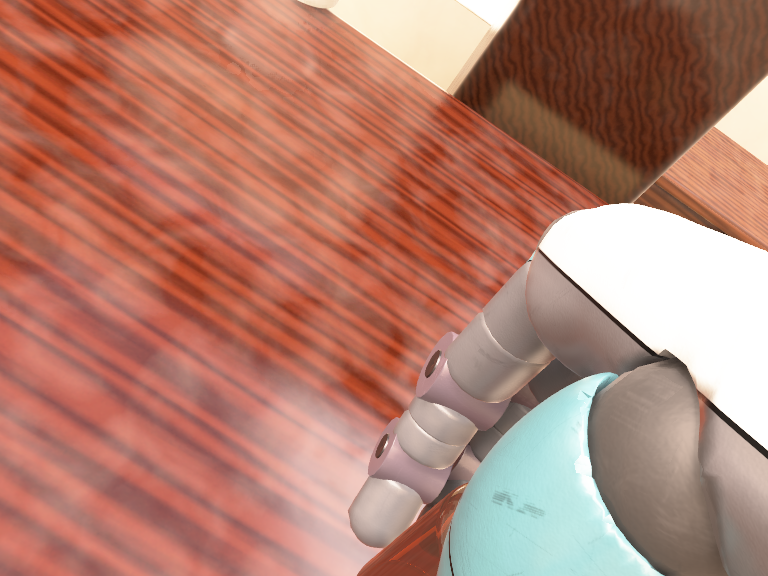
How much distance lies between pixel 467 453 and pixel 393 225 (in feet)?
1.160

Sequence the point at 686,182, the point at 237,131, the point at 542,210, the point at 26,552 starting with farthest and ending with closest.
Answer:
the point at 686,182
the point at 542,210
the point at 237,131
the point at 26,552

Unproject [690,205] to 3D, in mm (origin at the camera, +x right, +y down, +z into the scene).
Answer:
(606, -163, 1378)

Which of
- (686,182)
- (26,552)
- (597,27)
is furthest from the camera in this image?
(686,182)

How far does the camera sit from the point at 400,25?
92.11 inches

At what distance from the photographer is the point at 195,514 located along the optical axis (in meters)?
0.337

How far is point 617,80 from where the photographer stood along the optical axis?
820 mm

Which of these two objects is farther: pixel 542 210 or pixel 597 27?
pixel 597 27

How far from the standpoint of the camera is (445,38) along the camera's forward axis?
2.325m

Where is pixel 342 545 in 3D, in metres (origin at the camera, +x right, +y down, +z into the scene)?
(-0.022, 0.135, 0.365)

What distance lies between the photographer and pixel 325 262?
19.37 inches

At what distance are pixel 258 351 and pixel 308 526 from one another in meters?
0.107

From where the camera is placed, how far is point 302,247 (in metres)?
0.490

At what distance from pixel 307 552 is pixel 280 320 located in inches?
5.69

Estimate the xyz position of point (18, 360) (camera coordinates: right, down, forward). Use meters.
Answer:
(-0.178, 0.035, 0.340)

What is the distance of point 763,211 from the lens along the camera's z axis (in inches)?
59.30

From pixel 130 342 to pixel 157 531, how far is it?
0.104 m

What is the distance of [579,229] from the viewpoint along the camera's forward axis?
140 mm

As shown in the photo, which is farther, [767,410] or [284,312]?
[284,312]

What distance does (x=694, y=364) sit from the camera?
0.298 feet

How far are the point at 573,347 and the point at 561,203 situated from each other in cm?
62.2

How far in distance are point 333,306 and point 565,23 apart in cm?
51.5

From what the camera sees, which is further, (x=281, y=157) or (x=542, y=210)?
(x=542, y=210)
